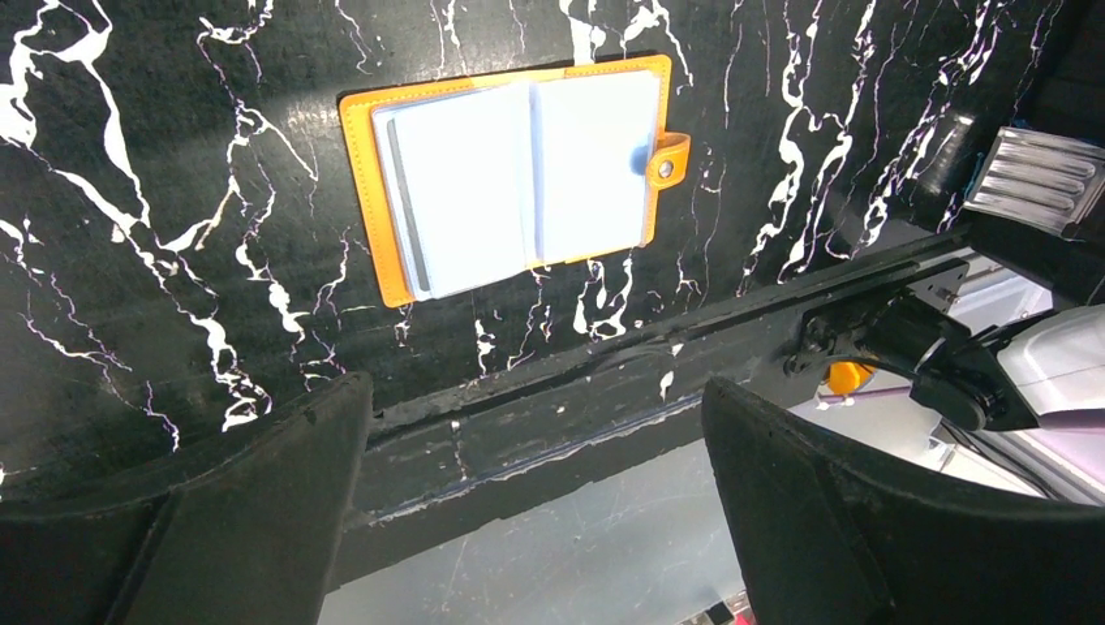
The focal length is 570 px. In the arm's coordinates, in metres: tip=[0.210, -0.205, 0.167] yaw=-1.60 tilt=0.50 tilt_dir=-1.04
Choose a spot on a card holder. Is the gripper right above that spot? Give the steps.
Card holder: pixel (516, 163)
Where the gripper would land: (406, 195)
Offset right in the image ≈ 0.054 m
Offset up in the image ≈ 0.007 m
Image right, in the arm's axes = (cos(yaw), sin(yaw)) = (cos(-1.60), sin(-1.60)) = (-0.029, -1.000)
Image up, in the arm's axes = (-sin(yaw), cos(yaw)) = (1.000, -0.029)
Move = offset right × image right + offset up × image up = 0.054 × (-0.029, -1.000) + 0.007 × (1.000, -0.029) = (0.005, -0.054) m
Target = tip + move = (0.210, -0.205) + (0.005, -0.054) = (0.215, -0.259) m
Distance to move = √(0.005² + (-0.054)²) = 0.054 m
Lined up (within 0.02 m)? 0.054 ≥ 0.02, so no
